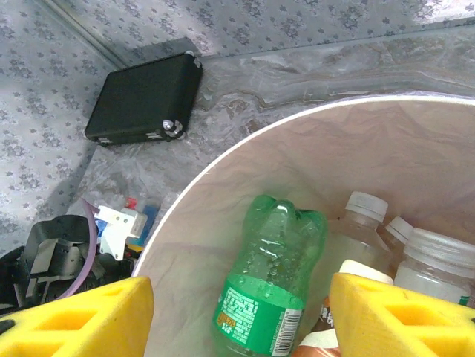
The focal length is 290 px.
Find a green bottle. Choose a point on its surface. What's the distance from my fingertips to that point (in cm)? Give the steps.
Where the fingertips would meet: pixel (241, 288), depth ≈ 9.3 cm
Green bottle: pixel (271, 282), depth ≈ 19.3 cm
Forward = object depth − fingertip depth = 19.3 − 9.3 = 10.0 cm
Right of the fingertips ≈ 2.1 cm
Down from the fingertips ≈ 3.4 cm
Total distance = √(forward² + right² + down²) = √(10.0² + 2.1² + 3.4²) = 10.8 cm
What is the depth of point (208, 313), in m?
0.239
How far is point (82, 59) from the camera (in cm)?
79.1
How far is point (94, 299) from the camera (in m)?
0.074
